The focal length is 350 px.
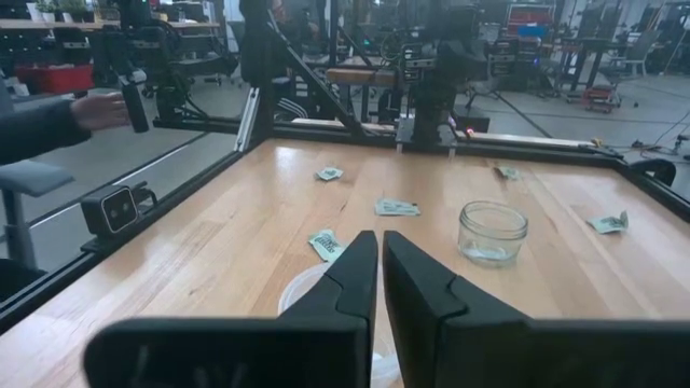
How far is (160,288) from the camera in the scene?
1.090ft

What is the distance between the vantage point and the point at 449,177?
2.009ft

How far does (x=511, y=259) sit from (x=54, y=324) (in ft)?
1.433

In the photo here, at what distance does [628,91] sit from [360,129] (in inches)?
199.55

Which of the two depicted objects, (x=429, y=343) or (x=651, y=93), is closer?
(x=429, y=343)

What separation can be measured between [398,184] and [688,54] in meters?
5.138

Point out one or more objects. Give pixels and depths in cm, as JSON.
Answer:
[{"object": "jar", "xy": [493, 232], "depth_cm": 36.4}, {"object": "packet", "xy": [327, 245], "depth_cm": 40.9}]

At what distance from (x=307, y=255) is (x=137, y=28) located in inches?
26.94

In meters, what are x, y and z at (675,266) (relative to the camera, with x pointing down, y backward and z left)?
(0.085, -0.398, -0.381)

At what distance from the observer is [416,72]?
556 millimetres

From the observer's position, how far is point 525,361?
0.037 m

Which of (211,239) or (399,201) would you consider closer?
(211,239)

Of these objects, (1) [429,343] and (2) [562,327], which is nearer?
(2) [562,327]

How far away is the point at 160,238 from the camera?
412mm

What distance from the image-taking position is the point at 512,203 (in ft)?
1.750

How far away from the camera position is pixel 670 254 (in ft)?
1.371

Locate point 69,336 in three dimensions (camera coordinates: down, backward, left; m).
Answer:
(0.115, -0.277, 0.220)

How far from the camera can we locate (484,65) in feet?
1.615
